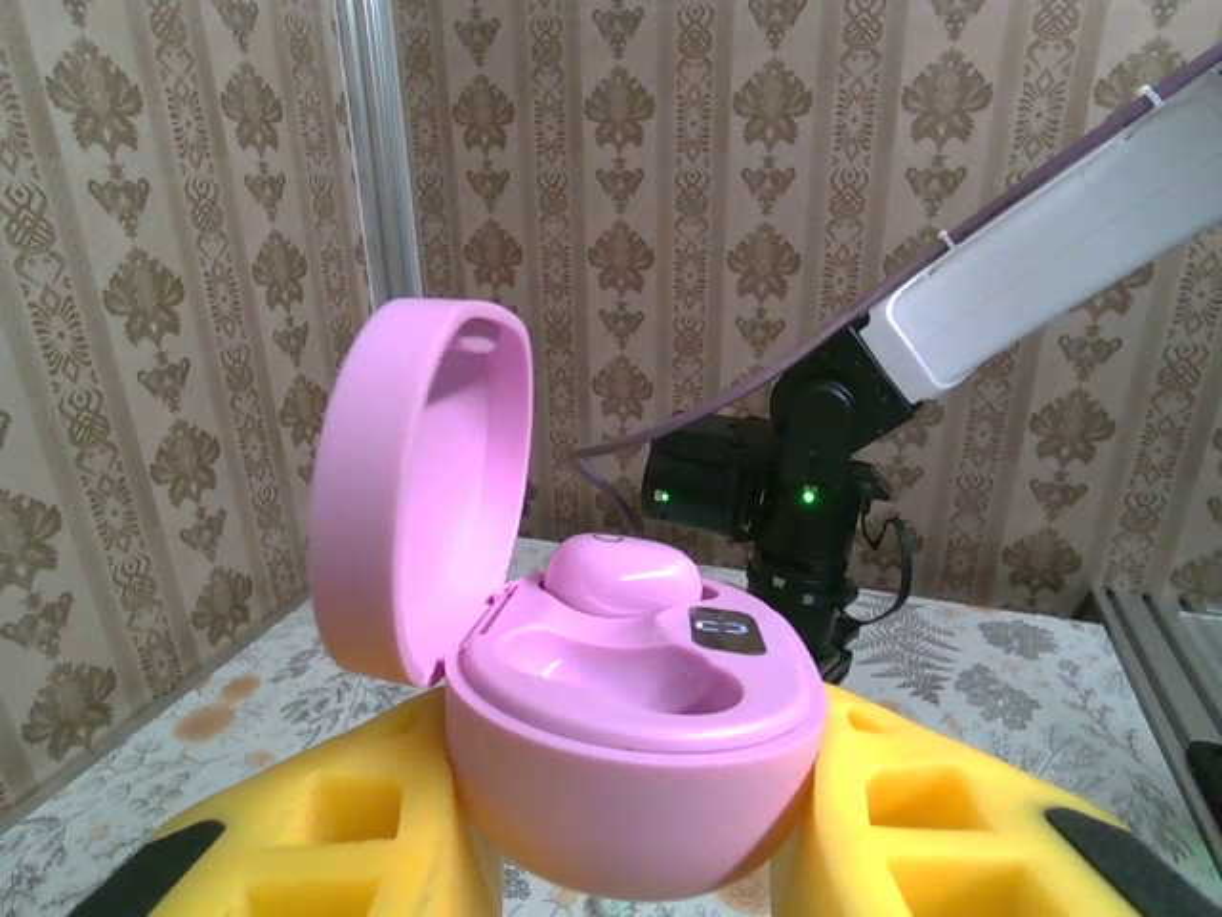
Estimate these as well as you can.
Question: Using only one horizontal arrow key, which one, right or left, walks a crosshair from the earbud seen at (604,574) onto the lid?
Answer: left

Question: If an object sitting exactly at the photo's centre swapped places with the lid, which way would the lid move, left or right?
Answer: right

